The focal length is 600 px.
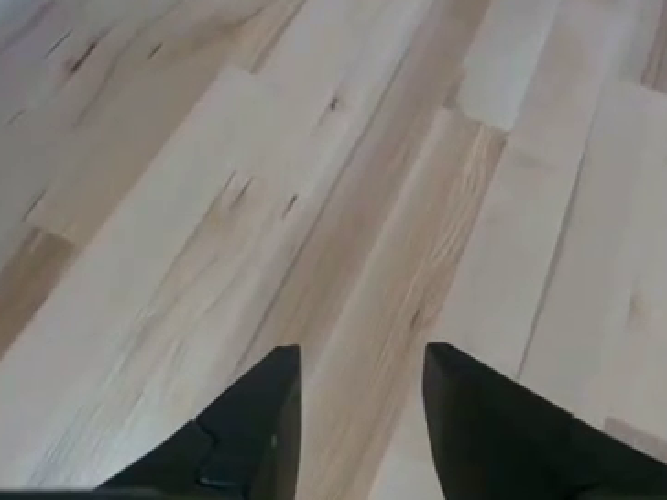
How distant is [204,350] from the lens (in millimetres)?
280

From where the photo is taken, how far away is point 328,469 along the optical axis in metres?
0.256

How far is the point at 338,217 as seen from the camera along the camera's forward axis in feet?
1.068

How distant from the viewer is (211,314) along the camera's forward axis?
0.290 metres

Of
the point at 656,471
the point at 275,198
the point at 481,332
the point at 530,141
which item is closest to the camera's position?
the point at 656,471

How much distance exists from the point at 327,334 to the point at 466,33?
24.4 cm

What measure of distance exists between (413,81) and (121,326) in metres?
0.234

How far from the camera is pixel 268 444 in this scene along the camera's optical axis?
67mm

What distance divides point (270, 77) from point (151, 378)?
20.3 cm

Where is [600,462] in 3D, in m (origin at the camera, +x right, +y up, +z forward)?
(0.029, -0.023, 0.063)

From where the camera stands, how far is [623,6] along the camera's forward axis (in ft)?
1.451

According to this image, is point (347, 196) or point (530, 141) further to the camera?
point (530, 141)

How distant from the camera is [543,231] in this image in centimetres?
33.2

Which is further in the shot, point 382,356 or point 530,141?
point 530,141

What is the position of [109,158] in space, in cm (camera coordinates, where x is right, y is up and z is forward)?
(-12.7, 5.2, 33.4)

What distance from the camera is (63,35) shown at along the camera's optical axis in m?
0.381

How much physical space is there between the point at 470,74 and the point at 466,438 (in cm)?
34.6

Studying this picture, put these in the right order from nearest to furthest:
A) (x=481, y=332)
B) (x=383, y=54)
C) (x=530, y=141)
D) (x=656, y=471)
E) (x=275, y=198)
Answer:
(x=656, y=471), (x=481, y=332), (x=275, y=198), (x=530, y=141), (x=383, y=54)

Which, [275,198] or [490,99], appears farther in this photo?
[490,99]

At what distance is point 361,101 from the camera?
371 millimetres

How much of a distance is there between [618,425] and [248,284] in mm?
189

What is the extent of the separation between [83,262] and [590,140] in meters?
0.304

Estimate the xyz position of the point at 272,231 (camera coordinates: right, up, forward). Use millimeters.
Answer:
(-33, 10, 317)
